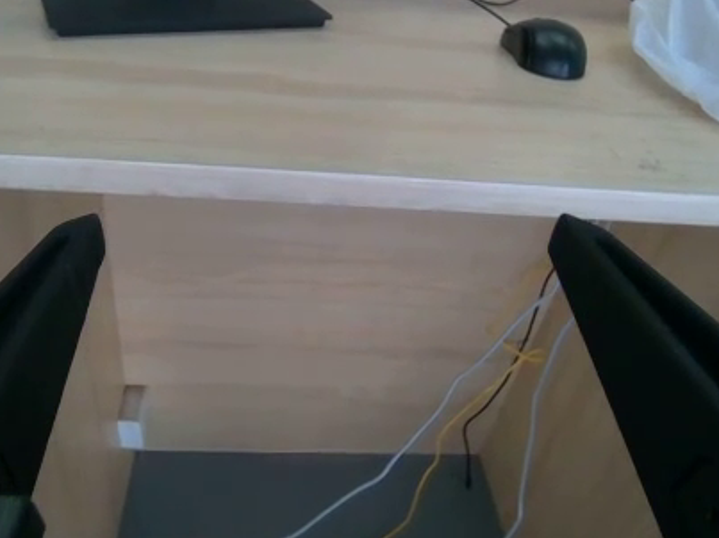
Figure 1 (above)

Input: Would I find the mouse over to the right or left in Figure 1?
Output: right
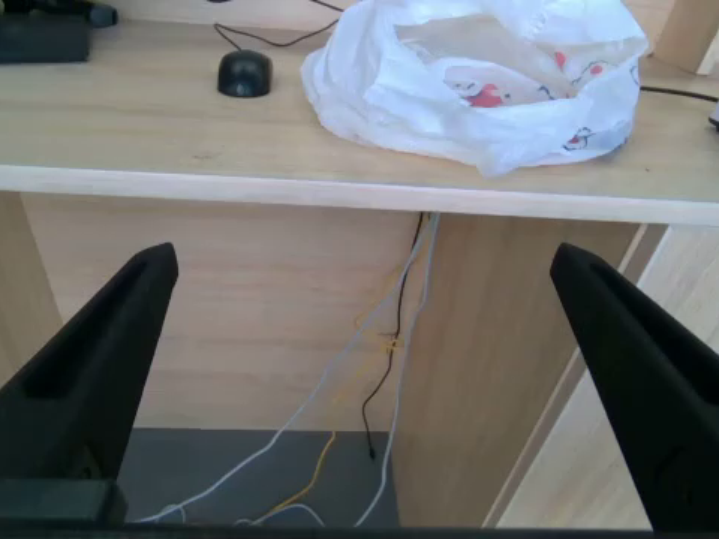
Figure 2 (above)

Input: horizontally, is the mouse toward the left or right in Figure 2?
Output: left
